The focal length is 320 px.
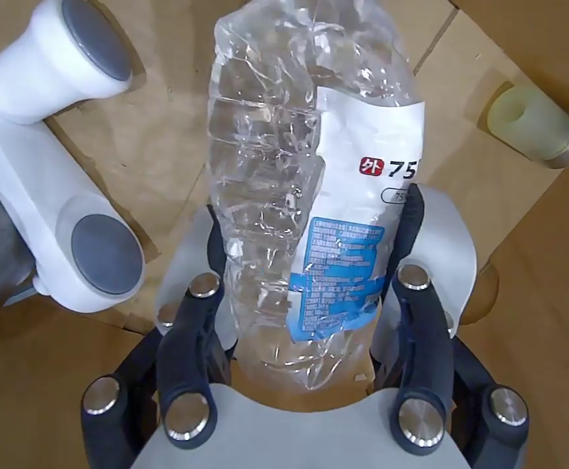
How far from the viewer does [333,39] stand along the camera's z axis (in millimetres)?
69

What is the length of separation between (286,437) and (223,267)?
0.050 m

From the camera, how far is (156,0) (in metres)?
0.109

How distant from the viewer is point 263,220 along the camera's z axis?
0.090 m

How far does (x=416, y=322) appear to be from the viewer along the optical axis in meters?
0.073

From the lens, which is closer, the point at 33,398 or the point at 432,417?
the point at 432,417

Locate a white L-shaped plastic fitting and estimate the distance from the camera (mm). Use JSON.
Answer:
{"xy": [43, 140], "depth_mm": 115}

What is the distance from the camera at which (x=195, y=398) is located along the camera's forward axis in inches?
2.52

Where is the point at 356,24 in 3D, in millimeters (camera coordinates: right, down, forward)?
(16, -49, 69)

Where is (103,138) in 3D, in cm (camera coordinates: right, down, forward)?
(-7.5, -3.9, 13.2)

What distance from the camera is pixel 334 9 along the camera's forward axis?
6.8 cm

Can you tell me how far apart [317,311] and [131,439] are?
51 millimetres

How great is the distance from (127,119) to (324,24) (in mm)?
95

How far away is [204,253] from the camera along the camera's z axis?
0.098m

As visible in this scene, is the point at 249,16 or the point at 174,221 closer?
the point at 249,16

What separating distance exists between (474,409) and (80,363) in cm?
16.4

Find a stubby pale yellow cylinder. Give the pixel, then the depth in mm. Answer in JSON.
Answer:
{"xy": [534, 124], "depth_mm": 127}

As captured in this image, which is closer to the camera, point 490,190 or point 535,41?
point 535,41

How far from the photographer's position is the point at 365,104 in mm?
72
